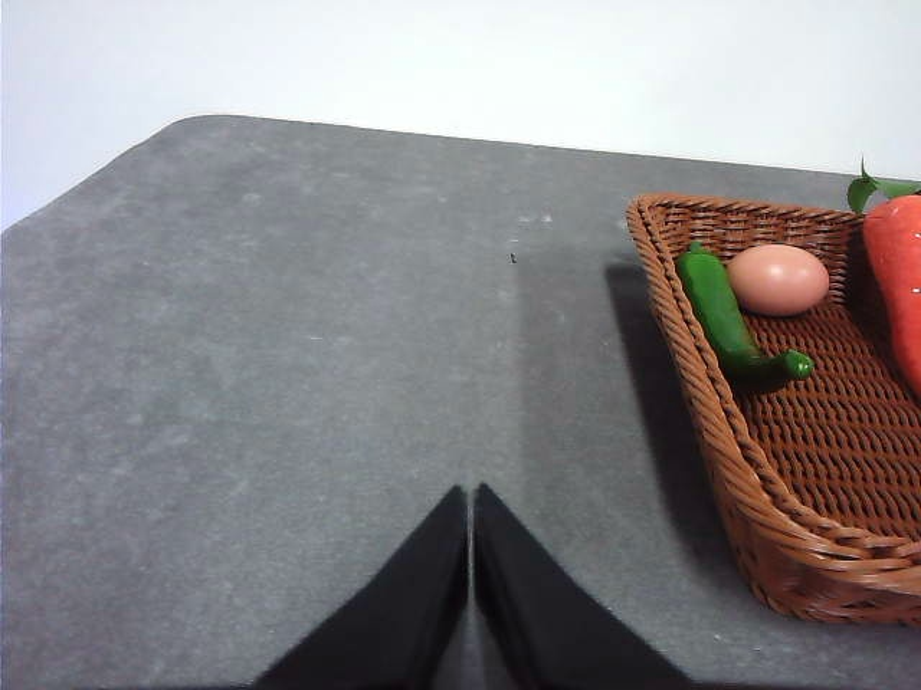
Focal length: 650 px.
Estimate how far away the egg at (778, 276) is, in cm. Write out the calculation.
Real size ≈ 4.3 cm
Edges: (778, 245), (778, 315)
Apparent size = 315 − 245 = 70 px
Depth = focal length × real size / apparent size = 650 × 4.3 / 70 = 39.9 cm
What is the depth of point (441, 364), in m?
0.361
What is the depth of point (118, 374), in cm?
33.0
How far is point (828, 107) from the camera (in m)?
0.691
